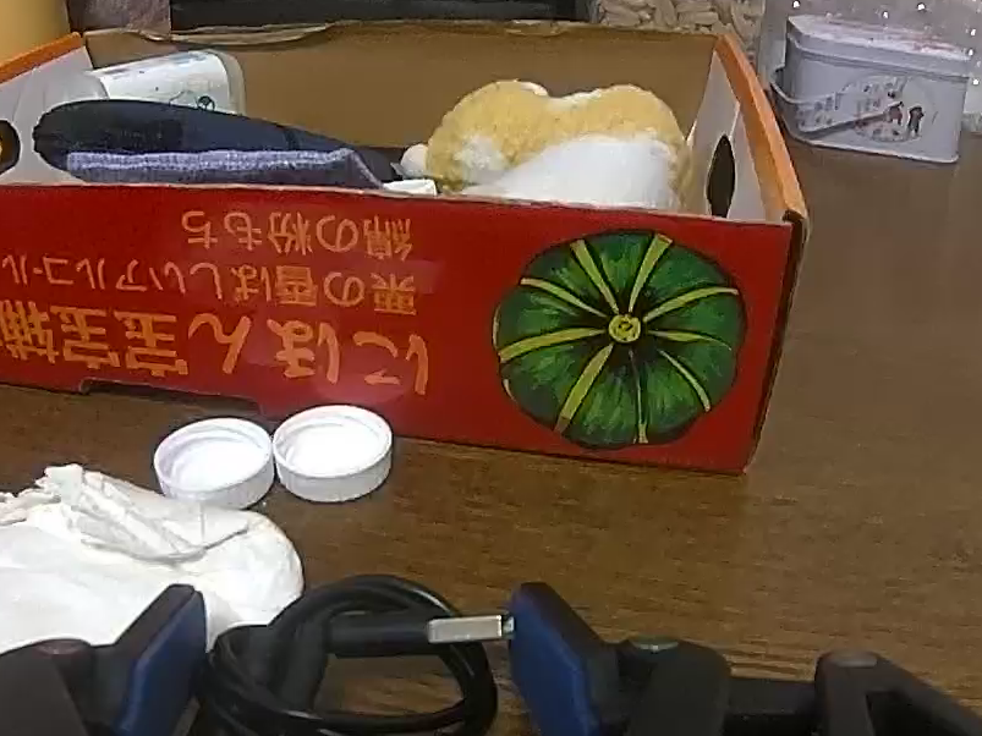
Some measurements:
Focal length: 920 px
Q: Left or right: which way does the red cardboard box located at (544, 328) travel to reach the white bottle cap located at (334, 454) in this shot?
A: left
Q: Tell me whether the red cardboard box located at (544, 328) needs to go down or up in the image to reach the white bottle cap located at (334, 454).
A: down
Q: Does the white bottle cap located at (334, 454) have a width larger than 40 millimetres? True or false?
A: False.
